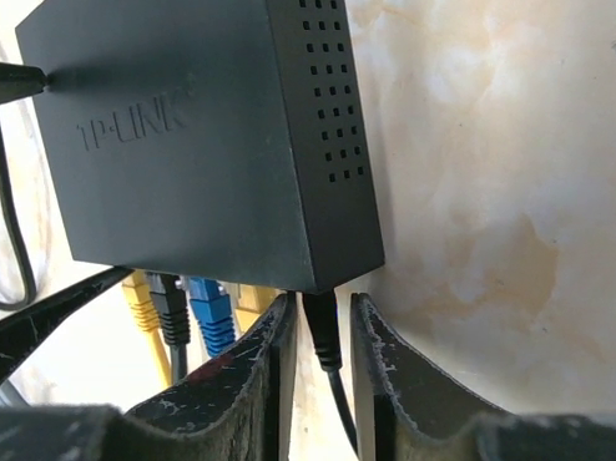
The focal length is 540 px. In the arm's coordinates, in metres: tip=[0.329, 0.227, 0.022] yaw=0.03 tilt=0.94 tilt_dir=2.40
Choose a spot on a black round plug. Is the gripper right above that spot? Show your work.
Black round plug: at (322, 325)
Going straight down, the gripper lands at: (324, 304)
Gap right in the picture ≈ 0.006 m
Gap up in the picture ≈ -0.003 m
Picture right, in the arm's axes = (cos(yaw), sin(yaw)) = (cos(0.03), sin(0.03)) = (1.000, 0.030)
Picture up, in the arm's axes = (-sin(yaw), cos(yaw)) = (-0.030, 1.000)
Move = gap right × picture right + gap up × picture up = 0.006 × (1.000, 0.030) + (-0.003) × (-0.030, 1.000) = (0.006, -0.003) m
Target = tip + move = (0.329, 0.227) + (0.006, -0.003) = (0.335, 0.224) m
Length of the move = √(0.006² + (-0.003)²) = 0.007 m
Lined up (within 0.02 m)? 0.007 < 0.02, so yes
